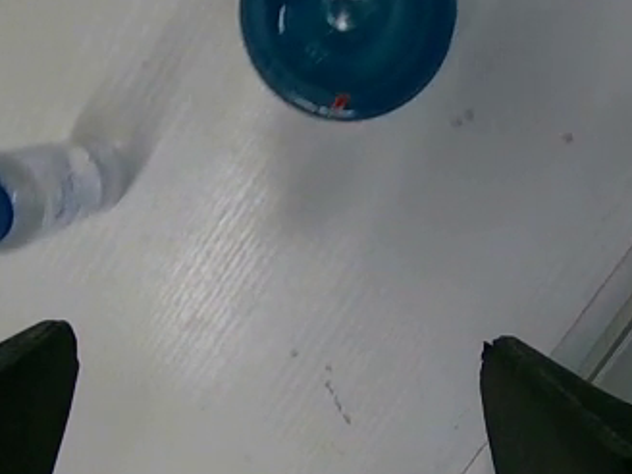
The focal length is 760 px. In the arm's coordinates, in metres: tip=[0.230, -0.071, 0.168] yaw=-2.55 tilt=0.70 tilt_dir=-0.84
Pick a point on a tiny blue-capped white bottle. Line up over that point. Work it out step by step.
Tiny blue-capped white bottle: pixel (2, 199)
Where the gripper would land: (337, 230)
Error right in the picture: about -0.088 m
Error up in the picture: about 0.021 m
Picture right, in the arm's axes = (cos(yaw), sin(yaw)) = (cos(-2.55), sin(-2.55)) = (-0.830, -0.558)
Picture up, in the arm's axes = (-sin(yaw), cos(yaw)) = (0.558, -0.830)
Move = error right * picture right + error up * picture up = -0.088 * (-0.830, -0.558) + 0.021 * (0.558, -0.830) = (0.085, 0.032) m
New position = tip + move = (0.230, -0.071) + (0.085, 0.032) = (0.315, -0.039) m
Distance to move = sqrt(0.085^2 + 0.032^2) = 0.091 m
Lined up already (within 0.02 m)? 0.091 >= 0.02, so no
